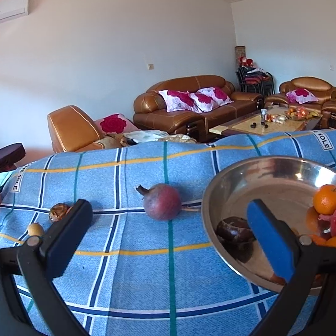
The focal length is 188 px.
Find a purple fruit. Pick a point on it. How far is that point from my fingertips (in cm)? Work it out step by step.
Where the fingertips would meet: pixel (168, 196), depth ~ 13.1 cm
Purple fruit: pixel (162, 205), depth ~ 21.9 cm
Forward = object depth - fingertip depth = 21.9 - 13.1 = 8.8 cm
Right of the fingertips ~ -0.7 cm
Down from the fingertips ~ 3.5 cm
Straight-line distance = sqrt(forward**2 + right**2 + down**2) = sqrt(8.8**2 + (-0.7)**2 + 3.5**2) = 9.5 cm
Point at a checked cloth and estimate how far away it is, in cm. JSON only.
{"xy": [125, 272], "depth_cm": 16.2}
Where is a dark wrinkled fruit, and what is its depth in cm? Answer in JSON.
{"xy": [234, 230], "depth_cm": 16.0}
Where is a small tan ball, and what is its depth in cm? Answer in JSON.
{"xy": [35, 228], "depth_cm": 20.2}
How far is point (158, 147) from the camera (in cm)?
31.2
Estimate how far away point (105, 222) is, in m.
0.243
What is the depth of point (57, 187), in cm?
28.5
